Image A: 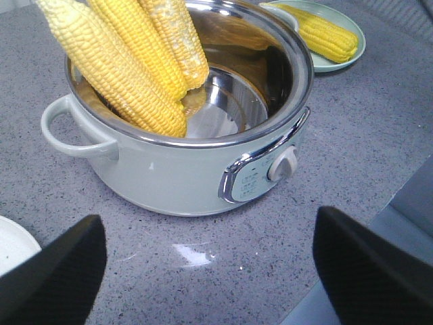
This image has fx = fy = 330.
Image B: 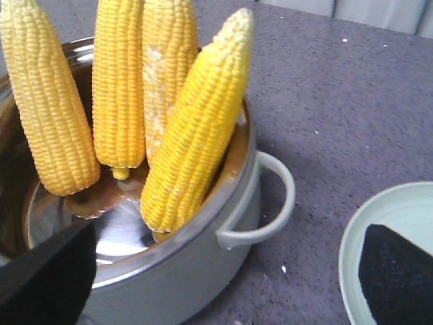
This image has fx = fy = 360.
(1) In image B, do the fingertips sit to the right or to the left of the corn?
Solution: right
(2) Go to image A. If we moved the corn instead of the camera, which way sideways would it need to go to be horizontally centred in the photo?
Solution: right
